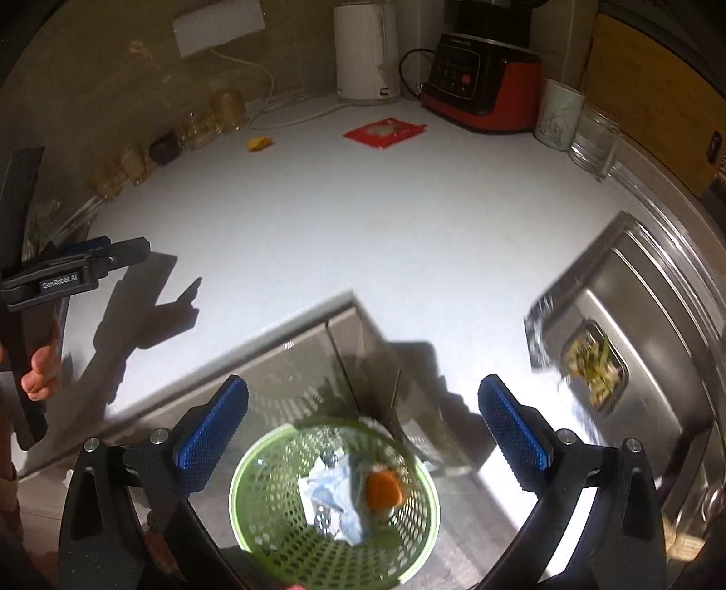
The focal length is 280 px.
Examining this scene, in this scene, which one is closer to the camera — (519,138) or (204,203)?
(204,203)

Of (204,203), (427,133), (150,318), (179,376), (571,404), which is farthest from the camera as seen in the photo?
(427,133)

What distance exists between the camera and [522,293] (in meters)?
0.230

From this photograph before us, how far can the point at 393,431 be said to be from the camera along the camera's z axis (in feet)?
0.590

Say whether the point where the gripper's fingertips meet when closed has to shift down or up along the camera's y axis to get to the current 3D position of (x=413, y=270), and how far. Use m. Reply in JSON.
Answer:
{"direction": "up", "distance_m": 0.063}

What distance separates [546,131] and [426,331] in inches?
19.27

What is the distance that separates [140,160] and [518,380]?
73.2 centimetres

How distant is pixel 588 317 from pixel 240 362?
13.05 inches

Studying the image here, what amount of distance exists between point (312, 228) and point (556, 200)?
335 millimetres

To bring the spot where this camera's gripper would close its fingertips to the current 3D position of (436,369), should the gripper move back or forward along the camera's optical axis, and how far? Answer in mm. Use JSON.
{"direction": "forward", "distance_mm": 72}

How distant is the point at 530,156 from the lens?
1.221 feet

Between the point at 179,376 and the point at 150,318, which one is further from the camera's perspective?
the point at 150,318

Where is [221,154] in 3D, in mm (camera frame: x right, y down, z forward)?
(-267, -276, 431)

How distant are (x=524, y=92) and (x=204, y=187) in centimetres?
58.6

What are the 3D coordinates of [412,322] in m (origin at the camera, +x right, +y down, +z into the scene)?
(0.040, 0.019, 0.223)

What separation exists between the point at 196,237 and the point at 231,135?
33.7cm

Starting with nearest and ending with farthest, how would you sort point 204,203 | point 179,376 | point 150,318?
point 179,376
point 150,318
point 204,203

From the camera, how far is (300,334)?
225 millimetres

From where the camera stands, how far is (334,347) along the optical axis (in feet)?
0.712

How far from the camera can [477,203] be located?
30.0 centimetres

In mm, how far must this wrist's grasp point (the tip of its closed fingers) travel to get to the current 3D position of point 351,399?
75

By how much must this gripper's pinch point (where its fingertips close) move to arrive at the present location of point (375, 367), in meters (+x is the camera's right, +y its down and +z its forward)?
(0.009, 0.015, 0.077)

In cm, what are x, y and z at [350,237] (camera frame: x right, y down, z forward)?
(-1.2, -6.3, 27.9)

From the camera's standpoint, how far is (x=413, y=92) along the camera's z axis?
0.502m

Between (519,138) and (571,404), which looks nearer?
(571,404)

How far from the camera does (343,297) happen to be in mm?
241

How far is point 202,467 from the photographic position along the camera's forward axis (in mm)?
65
